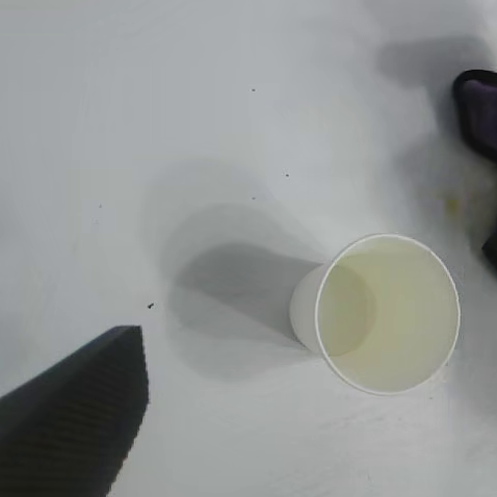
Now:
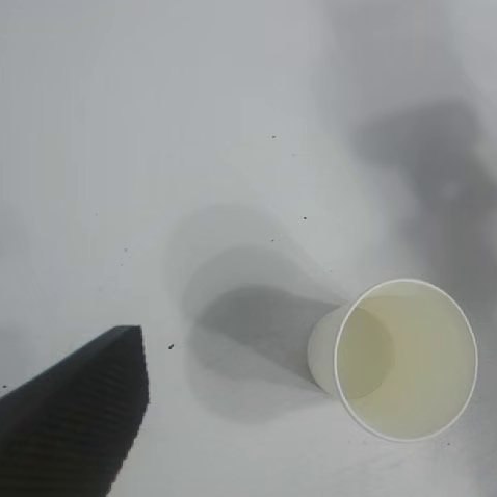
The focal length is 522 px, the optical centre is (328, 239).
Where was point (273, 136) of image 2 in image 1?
[249, 91]
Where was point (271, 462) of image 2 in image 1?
[257, 418]
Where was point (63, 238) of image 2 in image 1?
[33, 200]
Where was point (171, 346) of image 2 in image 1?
[150, 305]
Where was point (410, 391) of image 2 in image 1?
[393, 345]
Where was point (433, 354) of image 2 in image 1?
[415, 308]
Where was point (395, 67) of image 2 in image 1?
[374, 16]
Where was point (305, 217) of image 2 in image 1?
[284, 175]
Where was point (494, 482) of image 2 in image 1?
[476, 431]
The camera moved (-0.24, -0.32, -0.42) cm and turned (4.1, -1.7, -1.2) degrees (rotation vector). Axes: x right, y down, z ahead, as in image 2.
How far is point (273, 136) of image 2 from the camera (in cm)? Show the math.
Match in image 1: (249, 91)
Lens distortion: small
Corrected for the turn = (249, 91) rotated by (-4.1, 1.7, 1.2) degrees = (269, 130)
Disparity in y = 130 - 136 = -6 px, too small to triangulate
Depth ≈ 31.4 cm
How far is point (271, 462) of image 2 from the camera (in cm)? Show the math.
Match in image 1: (257, 418)
Lens distortion: small
Corrected for the turn = (257, 418) rotated by (-4.1, 1.7, 1.2) degrees = (267, 459)
Disparity in x = 267 - 271 = -4 px, too small to triangulate
Depth ≈ 28.4 cm
